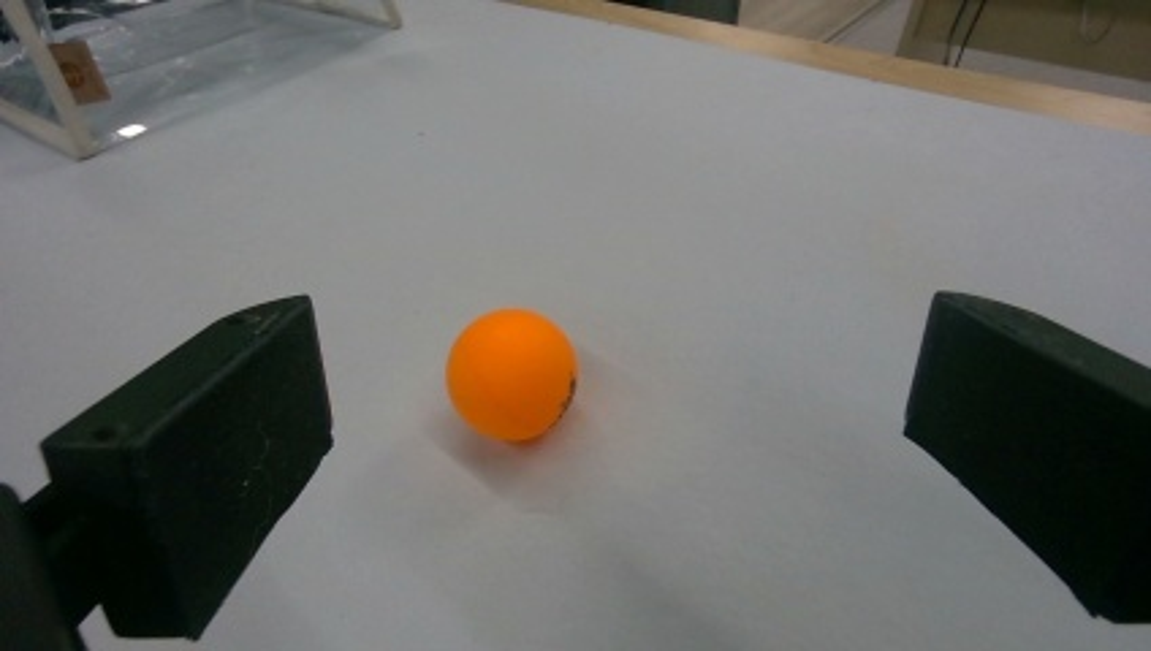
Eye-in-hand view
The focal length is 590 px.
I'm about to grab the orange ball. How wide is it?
3.8 cm.
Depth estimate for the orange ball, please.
16.8 cm.
